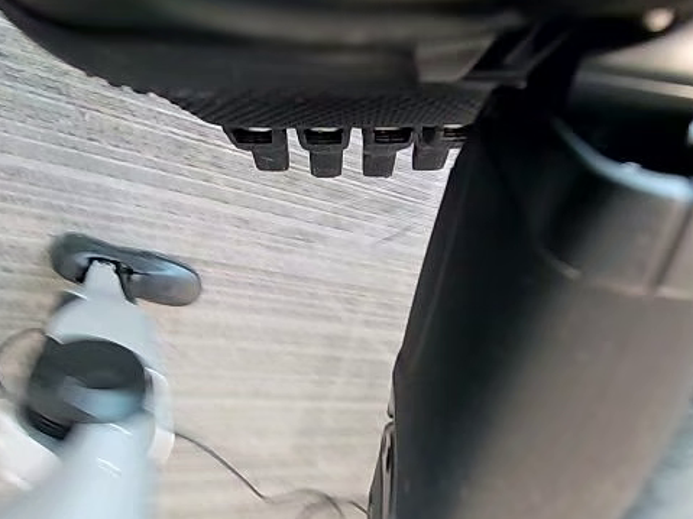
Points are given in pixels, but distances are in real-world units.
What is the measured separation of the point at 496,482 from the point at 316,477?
98.2 cm

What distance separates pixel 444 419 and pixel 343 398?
86.3 cm

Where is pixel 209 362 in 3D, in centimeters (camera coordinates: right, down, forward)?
(-23.0, 17.2, 72.1)

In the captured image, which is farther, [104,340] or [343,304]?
[343,304]

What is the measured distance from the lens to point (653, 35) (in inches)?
1.66

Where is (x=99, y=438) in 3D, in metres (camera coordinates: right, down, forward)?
(-0.180, 0.131, 0.314)

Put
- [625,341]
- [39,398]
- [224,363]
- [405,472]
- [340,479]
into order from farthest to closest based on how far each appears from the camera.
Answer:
[340,479]
[224,363]
[39,398]
[405,472]
[625,341]

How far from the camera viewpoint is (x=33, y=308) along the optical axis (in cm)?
57.9

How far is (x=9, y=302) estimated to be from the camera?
564 millimetres

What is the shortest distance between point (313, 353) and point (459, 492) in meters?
0.765

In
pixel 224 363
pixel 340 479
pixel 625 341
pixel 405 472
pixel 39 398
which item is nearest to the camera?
pixel 625 341

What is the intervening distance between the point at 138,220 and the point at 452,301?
61.9 centimetres

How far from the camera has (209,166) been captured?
0.608 m

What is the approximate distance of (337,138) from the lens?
0.354 ft

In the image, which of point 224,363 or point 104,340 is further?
point 224,363

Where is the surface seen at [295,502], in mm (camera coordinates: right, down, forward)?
(-108, 517, 929)

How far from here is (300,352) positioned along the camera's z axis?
0.796m

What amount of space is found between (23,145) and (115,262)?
0.176m

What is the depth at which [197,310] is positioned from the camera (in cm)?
67.8

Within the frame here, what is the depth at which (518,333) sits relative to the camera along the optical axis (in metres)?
0.051

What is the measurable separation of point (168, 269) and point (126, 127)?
19.8cm

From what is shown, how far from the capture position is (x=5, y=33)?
1.533 feet
